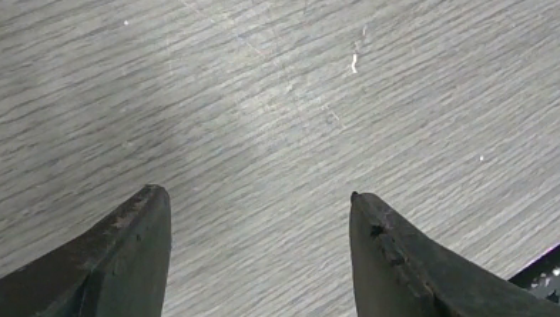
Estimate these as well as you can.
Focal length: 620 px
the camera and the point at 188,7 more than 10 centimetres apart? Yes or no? Yes
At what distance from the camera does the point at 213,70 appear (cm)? Approximately 19.0 centimetres
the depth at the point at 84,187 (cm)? Approximately 18.0 centimetres
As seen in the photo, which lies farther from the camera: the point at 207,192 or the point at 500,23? The point at 500,23
